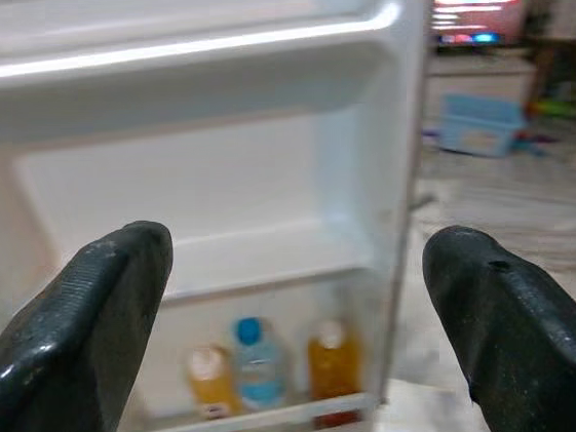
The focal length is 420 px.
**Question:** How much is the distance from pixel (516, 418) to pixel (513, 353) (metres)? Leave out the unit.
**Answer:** 0.011

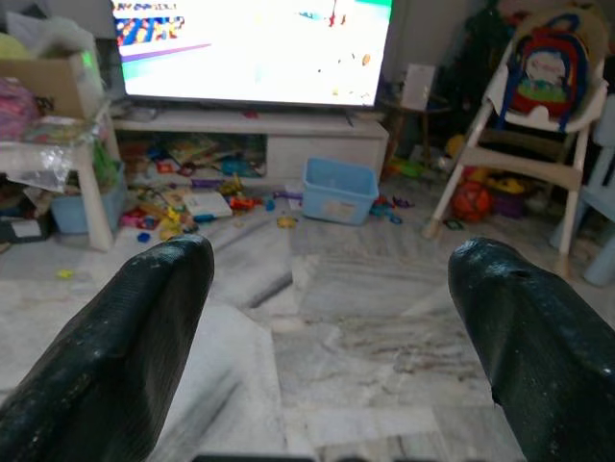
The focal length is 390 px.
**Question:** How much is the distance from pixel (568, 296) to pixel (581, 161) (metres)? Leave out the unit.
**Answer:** 1.717

